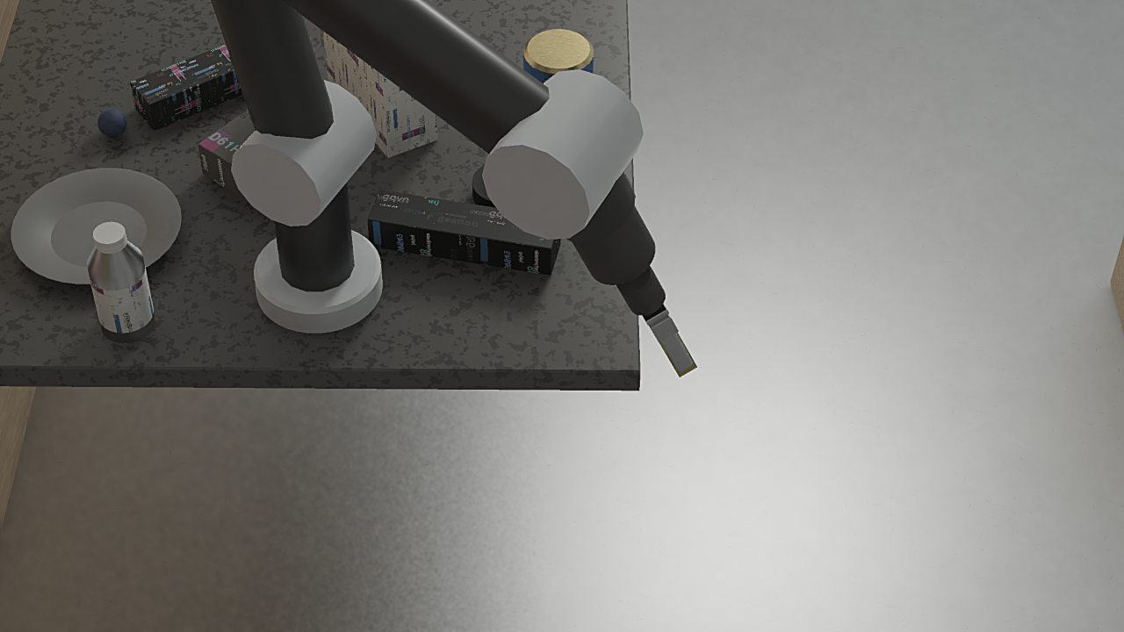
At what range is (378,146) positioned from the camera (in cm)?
215.9

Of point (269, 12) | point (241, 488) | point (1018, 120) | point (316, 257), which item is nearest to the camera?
point (269, 12)

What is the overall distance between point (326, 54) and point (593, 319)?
46.6 cm

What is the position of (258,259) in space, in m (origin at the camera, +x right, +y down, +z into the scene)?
(-0.302, -0.056, 1.992)

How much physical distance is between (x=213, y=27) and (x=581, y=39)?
0.461 metres

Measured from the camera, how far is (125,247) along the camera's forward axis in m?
1.894

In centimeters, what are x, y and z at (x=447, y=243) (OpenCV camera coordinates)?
(-11.6, -7.3, 202.6)

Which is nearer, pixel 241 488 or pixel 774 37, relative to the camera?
pixel 241 488

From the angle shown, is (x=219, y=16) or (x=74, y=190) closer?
(x=219, y=16)

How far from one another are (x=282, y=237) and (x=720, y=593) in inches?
39.78

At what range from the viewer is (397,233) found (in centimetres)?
203.1

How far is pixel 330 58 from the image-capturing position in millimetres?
2196

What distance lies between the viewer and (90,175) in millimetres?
2101

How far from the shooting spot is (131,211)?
6.826 ft

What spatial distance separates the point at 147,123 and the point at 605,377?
2.002 ft

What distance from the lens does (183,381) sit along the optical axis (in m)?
1.949

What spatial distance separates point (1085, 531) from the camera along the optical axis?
276.8 centimetres
